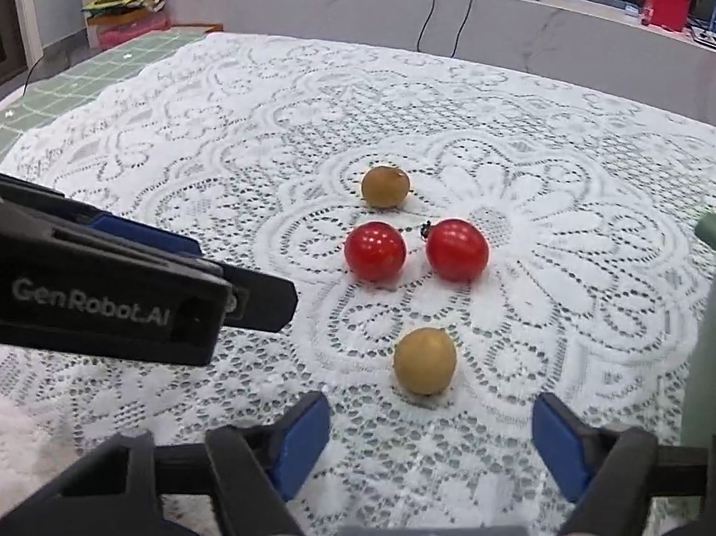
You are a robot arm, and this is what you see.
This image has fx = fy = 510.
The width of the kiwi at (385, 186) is 0.029 meters.
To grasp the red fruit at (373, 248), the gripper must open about 0.030 meters.
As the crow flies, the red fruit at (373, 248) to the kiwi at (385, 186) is 0.062 meters.
